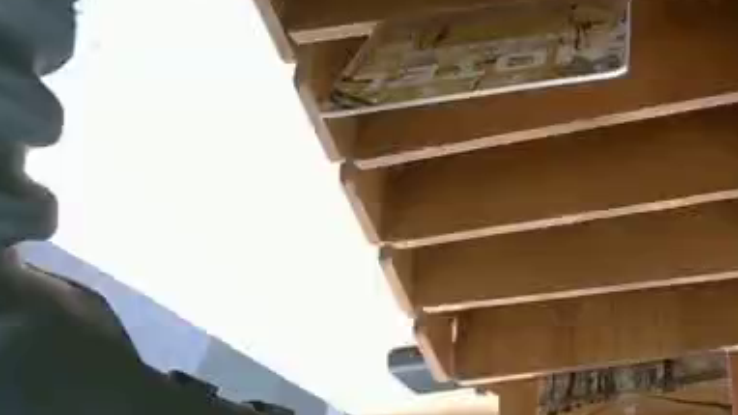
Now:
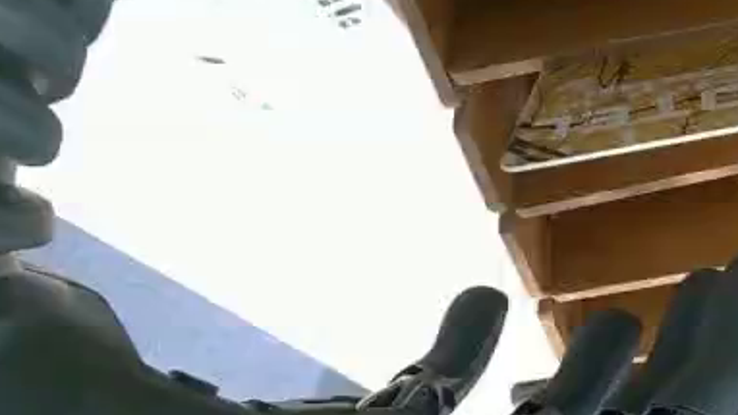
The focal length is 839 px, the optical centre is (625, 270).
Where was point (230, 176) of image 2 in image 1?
[88, 128]
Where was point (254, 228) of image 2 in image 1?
[114, 183]
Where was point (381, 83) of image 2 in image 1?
[238, 42]
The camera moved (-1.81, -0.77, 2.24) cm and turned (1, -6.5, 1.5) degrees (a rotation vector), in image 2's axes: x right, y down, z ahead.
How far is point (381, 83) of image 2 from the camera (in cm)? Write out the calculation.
In image 1: (238, 42)
Lens distortion: small
Without the rotation = (238, 42) rotated by (-1, 6.5, -1.5) degrees = (344, 76)
Shift in x = 344 - 381 = -37 px
Pixels from centre = 344 - 625 = -281 px
Depth = (focal length × move right - pixels from centre × move ahead) / shift = (839 × (-1.81) - (-281) × 2.24) / (-37) = (-1518.59 - (-629.44)) / (-37) = -889.15 / (-37) = 24.0 cm
